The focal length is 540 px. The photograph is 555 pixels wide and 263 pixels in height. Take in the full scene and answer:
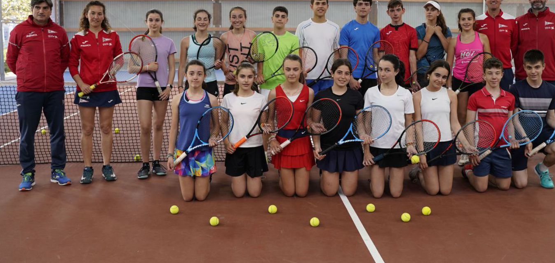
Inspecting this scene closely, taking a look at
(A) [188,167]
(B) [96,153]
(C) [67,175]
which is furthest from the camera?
(B) [96,153]

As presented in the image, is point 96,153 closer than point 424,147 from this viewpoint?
No

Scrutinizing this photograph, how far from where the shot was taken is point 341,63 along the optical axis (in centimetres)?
435

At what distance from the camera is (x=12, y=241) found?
3.58 m

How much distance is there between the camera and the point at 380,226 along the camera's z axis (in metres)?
3.78

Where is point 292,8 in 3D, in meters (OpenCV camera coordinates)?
(0.46, -3.74, 16.45)

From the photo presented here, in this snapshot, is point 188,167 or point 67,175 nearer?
point 188,167

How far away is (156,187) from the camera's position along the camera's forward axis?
4783 millimetres

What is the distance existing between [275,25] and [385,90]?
128 centimetres

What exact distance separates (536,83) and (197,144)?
9.71ft

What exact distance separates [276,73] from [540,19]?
2.68 metres

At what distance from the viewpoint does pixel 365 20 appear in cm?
520

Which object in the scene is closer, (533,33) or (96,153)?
(533,33)

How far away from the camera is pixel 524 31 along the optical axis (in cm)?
534

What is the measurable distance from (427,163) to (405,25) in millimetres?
1470

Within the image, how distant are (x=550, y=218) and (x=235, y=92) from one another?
259 cm

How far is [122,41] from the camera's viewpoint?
1679 cm

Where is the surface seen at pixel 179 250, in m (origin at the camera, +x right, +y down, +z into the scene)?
(-0.61, 0.74, 3.40)

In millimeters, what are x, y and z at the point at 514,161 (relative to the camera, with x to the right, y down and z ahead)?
(2056, 260, 4642)

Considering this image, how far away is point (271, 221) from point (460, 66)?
2.50m

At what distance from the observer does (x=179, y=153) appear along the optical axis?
4.38 metres

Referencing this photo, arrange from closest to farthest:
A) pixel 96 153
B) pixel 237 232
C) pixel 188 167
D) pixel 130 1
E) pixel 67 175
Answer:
pixel 237 232
pixel 188 167
pixel 67 175
pixel 96 153
pixel 130 1

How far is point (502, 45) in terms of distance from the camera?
17.2 feet
